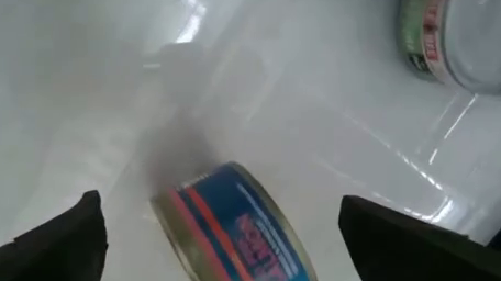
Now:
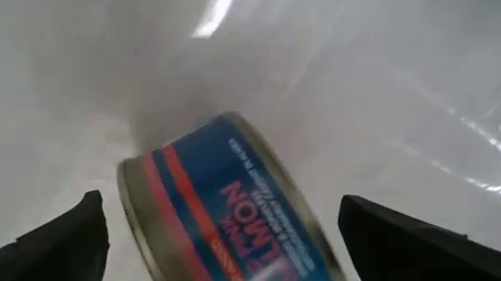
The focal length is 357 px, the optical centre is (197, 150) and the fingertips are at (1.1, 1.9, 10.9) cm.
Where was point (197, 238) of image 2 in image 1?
[220, 252]
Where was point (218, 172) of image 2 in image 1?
[231, 207]
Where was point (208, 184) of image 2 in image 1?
[225, 216]
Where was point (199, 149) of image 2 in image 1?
[216, 191]
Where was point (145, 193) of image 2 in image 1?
[179, 221]
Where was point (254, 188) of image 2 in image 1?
[258, 218]
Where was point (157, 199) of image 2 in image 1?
[189, 225]
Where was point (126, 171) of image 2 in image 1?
[161, 205]
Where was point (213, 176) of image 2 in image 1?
[228, 209]
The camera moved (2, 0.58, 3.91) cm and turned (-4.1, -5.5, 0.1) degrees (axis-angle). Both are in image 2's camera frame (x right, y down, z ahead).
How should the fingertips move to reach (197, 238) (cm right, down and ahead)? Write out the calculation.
Same point in image 1: (220, 252)
Lens distortion: small
With the camera's turn undone = (220, 252) rotated by (4.1, 5.5, -0.1) degrees = (254, 226)
Parallax in x = 254 - 197 = 57 px
Pixels from centre = 254 - 197 = 57 px
Depth = (focal length × move right - pixels from centre × move ahead) / parallax = (357 × 2 - 57 × 3.91) / 57 = (714 - 222.87) / 57 = 491.13 / 57 = 8.6 cm
Right of the camera = (x - centre x) × depth / focal length = (197 - 197) × 8.6 / 357 = 0.0 cm
Down from the camera = (y - centre y) × depth / focal length = (238 - 150) × 8.6 / 357 = 2.1 cm
Offset = (right, down, depth) - fingertips = (0.0, 2.1, 8.6) - (1.1, 1.9, 10.9) = (-1.1, 0.2, -2.3) cm
Is that point where the fingertips would close? yes
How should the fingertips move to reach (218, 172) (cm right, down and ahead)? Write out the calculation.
Same point in image 1: (231, 207)
Lens distortion: small
With the camera's turn undone = (231, 207) rotated by (4.1, 5.5, -0.1) degrees = (266, 182)
Parallax in x = 266 - 218 = 48 px
Pixels from centre = 266 - 197 = 69 px
Depth = (focal length × move right - pixels from centre × move ahead) / parallax = (357 × 2 - 69 × 3.91) / 48 = (714 - 269.79) / 48 = 444.21 / 48 = 9.3 cm
Right of the camera = (x - centre x) × depth / focal length = (218 - 197) × 9.3 / 357 = 0.5 cm
Down from the camera = (y - centre y) × depth / focal length = (172 - 150) × 9.3 / 357 = 0.6 cm
Offset = (right, down, depth) - fingertips = (0.5, 0.6, 9.3) - (1.1, 1.9, 10.9) = (-0.6, -1.3, -1.6) cm
Is that point where the fingertips would close? maybe
